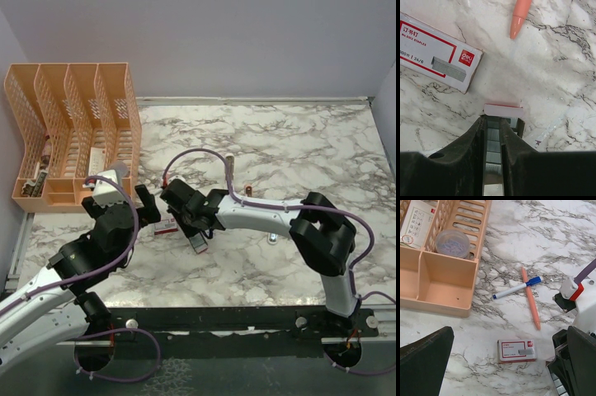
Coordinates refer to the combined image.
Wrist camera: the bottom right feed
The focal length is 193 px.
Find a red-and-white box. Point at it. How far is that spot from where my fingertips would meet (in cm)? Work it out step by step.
Where the fingertips would meet: pixel (509, 330), depth ≈ 14.9 cm
Red-and-white box: pixel (517, 351), depth ≈ 33.6 cm
Ahead = object depth − fingertip depth = 33.6 − 14.9 = 18.7 cm
Right of the fingertips ≈ 0.5 cm
Down from the fingertips ≈ 6.0 cm
Straight-line distance = √(ahead² + right² + down²) = √(18.7² + 0.5² + 6.0²) = 19.6 cm
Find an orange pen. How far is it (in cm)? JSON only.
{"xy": [531, 304], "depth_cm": 38.8}
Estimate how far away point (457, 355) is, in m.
0.323
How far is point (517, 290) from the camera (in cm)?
38.9
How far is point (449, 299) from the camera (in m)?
0.353
